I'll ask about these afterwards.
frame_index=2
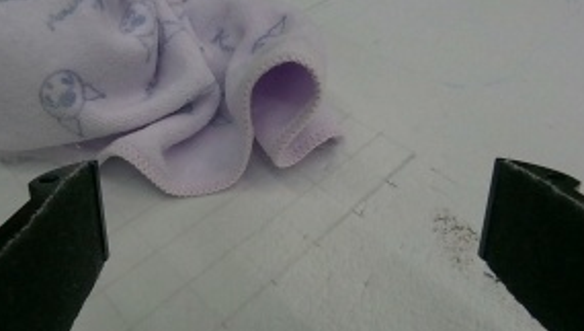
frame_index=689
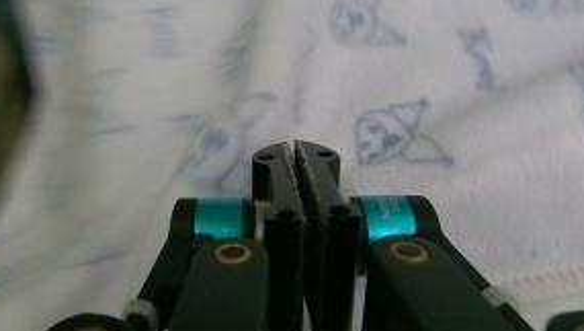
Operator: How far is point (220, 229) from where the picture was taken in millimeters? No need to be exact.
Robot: ~88 millimetres
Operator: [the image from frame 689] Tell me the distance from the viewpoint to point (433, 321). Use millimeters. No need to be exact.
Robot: ~59 millimetres
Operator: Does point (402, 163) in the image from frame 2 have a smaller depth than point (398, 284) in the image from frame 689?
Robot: nope
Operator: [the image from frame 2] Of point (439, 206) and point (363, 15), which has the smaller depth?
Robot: point (439, 206)
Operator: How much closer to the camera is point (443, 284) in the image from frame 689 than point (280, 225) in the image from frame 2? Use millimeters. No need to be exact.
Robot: 111 millimetres
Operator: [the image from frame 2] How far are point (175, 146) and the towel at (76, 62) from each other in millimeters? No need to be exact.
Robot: ~56 millimetres
